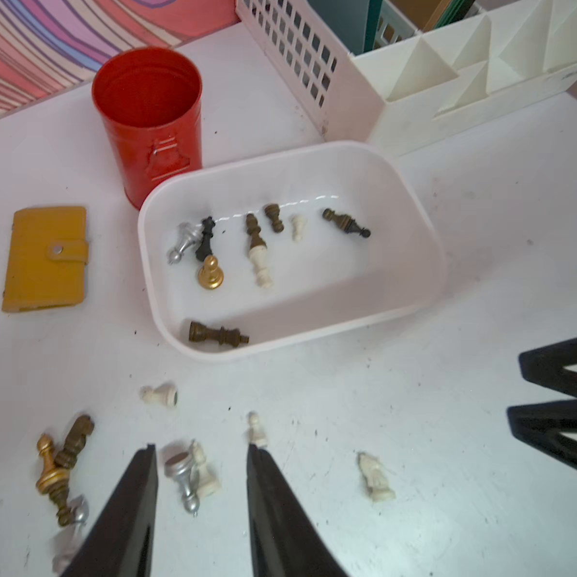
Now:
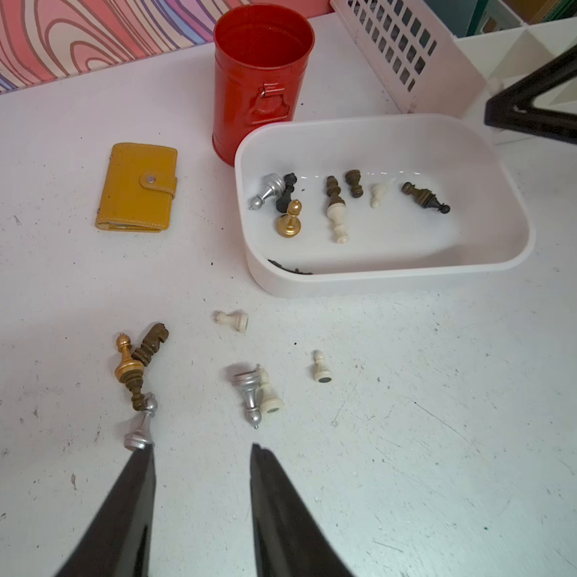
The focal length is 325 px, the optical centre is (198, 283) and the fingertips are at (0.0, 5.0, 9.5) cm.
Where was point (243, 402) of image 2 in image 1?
[180, 489]
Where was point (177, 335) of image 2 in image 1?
[105, 423]
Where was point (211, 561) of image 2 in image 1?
out of view
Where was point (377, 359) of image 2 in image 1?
[313, 410]
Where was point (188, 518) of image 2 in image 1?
out of view
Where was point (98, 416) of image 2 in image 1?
[25, 535]
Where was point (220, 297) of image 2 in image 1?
[147, 370]
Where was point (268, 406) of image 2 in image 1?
[204, 491]
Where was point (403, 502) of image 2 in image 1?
[350, 563]
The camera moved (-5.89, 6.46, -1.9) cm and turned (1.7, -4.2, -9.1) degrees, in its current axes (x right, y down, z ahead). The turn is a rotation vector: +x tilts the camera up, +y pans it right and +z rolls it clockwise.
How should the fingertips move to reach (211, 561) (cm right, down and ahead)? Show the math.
Same point in image 1: out of view, so can't triangulate
Estimated depth ≈ 23.7 cm
Right of the camera ≈ 0.9 cm
Down from the camera ≈ 19.0 cm
From the fingertips = (right, down, depth) - fingertips = (0.9, 19.0, 23.7) - (0.0, 5.0, 9.5) = (0.9, 14.0, 14.2) cm
Between the fingers? no
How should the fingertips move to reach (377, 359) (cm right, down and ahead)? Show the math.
Same point in image 1: (313, 410)
Lens distortion: small
Without the rotation = (313, 410) rotated by (-1.7, 4.2, 9.1) degrees = (319, 444)
Parallax in y = 444 - 359 = 85 px
Pixels from centre = 444 - 283 = 161 px
Depth = (focal length · move down - pixels from centre · move ahead) / parallax = (325 · 6.46 - 161 · (-1.9)) / 85 = (2099.5 - (-305.9)) / 85 = 2405.4 / 85 = 28.3 cm
Right of the camera ≈ 15.5 cm
Down from the camera ≈ 6.2 cm
From the fingertips = (right, down, depth) - fingertips = (15.5, 6.2, 28.3) - (0.0, 5.0, 9.5) = (15.5, 1.2, 18.8) cm
Between the fingers? no
